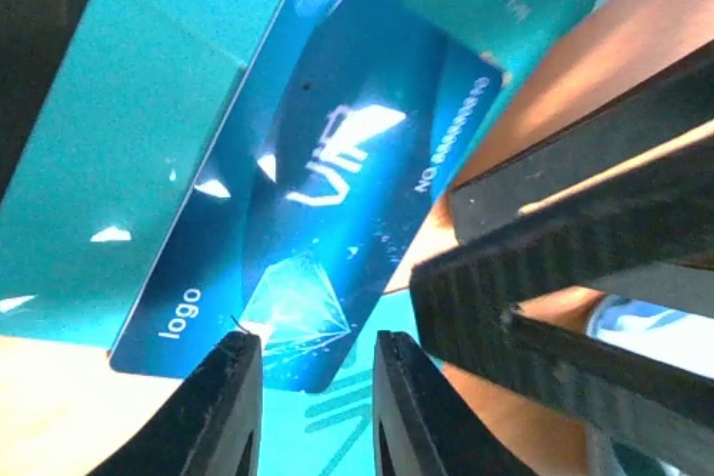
I want to touch the blue card seen at x=357, y=110. How should I move, in my own frame? Use inches.
0.3 inches to the right, then 1.4 inches up, then 1.1 inches forward
